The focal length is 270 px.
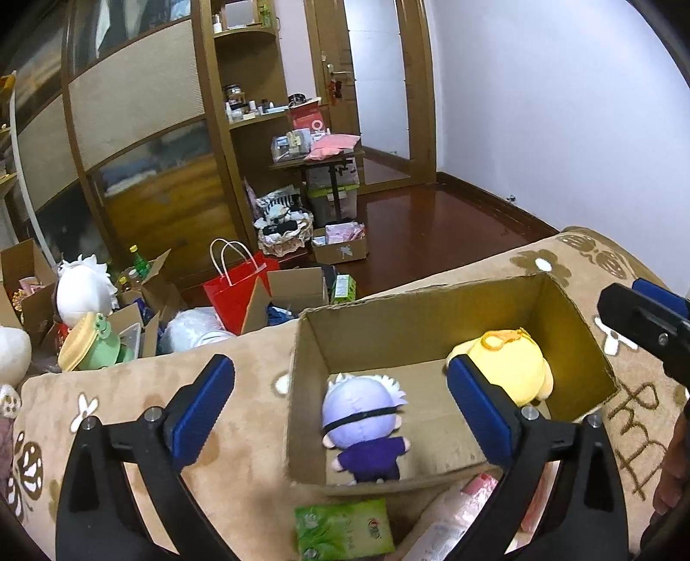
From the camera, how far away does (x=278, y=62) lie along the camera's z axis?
3.136ft

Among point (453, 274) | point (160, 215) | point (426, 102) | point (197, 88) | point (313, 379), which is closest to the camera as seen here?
point (313, 379)

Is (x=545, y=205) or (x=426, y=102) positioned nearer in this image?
(x=545, y=205)

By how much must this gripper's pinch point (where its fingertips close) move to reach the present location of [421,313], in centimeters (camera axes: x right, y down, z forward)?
(7.1, -0.7, 9.9)

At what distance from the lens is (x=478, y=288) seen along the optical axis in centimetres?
21.2

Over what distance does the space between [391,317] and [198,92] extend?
1107 millimetres

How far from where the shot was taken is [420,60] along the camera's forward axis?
4.565ft

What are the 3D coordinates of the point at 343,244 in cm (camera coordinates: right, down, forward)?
(0.8, -16.8, 115.7)

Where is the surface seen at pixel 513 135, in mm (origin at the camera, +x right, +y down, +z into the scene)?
(1040, -888, 1180)

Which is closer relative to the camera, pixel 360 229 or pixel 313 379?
pixel 313 379

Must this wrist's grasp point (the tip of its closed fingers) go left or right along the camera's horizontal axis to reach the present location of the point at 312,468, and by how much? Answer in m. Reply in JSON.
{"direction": "left", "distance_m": 0.022}

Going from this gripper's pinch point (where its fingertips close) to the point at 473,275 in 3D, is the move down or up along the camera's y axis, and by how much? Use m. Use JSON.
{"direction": "up", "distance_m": 0.046}

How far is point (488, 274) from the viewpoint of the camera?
37.6cm

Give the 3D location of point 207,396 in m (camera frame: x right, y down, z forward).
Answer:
(-0.047, 0.040, 0.079)

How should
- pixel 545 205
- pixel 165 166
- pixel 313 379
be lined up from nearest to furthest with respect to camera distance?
pixel 313 379 < pixel 165 166 < pixel 545 205

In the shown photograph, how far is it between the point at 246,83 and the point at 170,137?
0.441 metres

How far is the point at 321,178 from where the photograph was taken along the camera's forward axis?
1352 mm

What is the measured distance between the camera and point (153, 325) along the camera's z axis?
610mm

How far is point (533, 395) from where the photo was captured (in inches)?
7.25

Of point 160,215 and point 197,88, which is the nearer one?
point 197,88

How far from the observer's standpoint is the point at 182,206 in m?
1.052

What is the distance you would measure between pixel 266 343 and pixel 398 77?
199.4cm

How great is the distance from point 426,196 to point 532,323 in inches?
72.10

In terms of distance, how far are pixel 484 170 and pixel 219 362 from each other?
1963mm

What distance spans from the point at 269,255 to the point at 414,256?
692 millimetres

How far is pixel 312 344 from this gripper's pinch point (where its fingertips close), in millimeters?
108

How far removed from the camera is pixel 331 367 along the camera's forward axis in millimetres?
277
